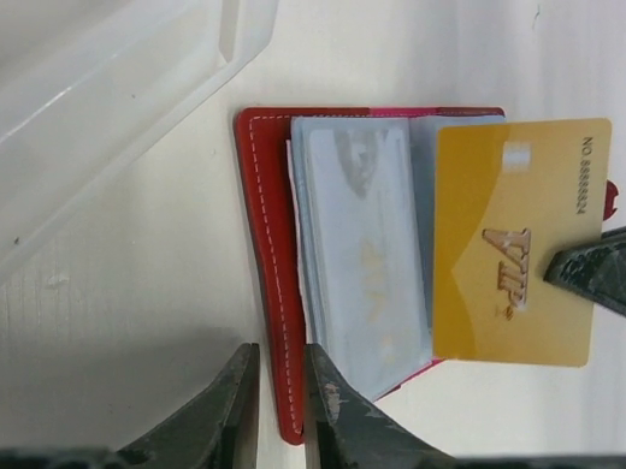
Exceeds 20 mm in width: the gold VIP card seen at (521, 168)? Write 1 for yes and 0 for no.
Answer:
1
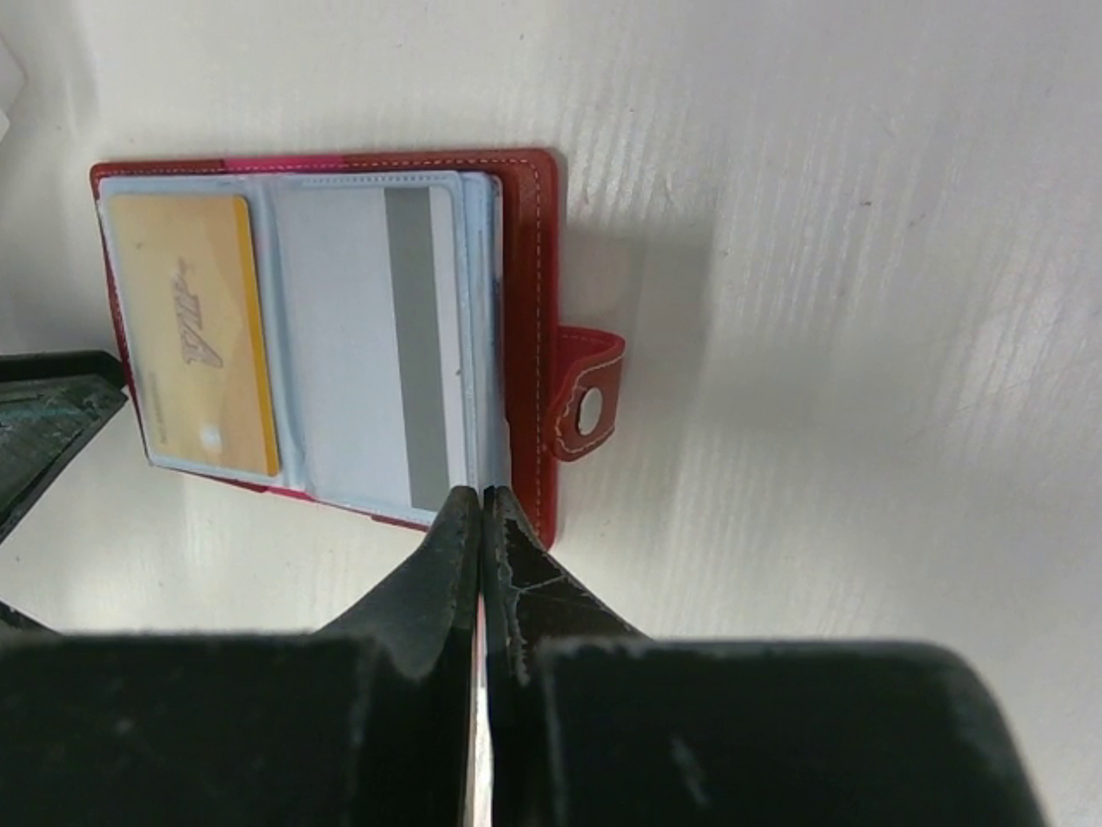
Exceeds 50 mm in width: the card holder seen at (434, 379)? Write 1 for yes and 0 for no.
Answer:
1
